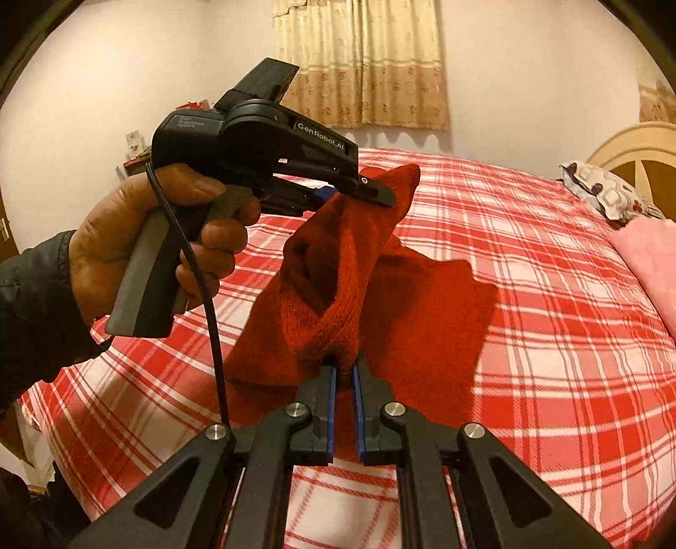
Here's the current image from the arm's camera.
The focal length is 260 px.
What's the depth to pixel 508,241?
36.7 centimeters.

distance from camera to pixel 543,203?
54.8 centimeters.

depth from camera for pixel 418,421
6.8 centimeters.

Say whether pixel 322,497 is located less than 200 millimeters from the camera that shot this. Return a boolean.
True

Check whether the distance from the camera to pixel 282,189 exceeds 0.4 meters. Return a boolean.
False

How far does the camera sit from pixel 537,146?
130.9 centimeters.

